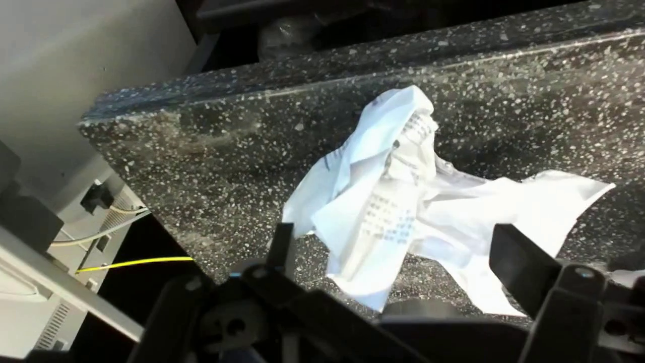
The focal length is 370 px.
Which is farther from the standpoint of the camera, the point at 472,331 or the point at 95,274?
the point at 95,274

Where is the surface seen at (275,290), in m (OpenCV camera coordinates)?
(-0.014, 0.030, 0.105)

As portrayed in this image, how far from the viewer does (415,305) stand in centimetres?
35.4

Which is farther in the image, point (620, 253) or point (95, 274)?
point (95, 274)

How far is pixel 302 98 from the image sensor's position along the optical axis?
0.589 feet

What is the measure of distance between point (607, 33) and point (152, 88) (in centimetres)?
22.2

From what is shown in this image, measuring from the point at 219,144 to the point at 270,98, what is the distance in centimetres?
4.5

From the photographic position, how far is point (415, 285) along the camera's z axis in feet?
1.094

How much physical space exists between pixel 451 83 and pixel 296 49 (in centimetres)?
23.9

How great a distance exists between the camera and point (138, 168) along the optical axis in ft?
0.739

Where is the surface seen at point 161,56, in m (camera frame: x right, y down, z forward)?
(-0.395, -0.310, 0.899)

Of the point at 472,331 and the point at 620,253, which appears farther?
the point at 620,253

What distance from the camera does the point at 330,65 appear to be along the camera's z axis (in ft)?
0.602

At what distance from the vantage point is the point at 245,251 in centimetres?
29.1

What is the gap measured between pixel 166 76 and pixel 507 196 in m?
0.908

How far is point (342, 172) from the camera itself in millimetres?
157

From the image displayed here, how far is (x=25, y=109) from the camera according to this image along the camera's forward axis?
0.499m
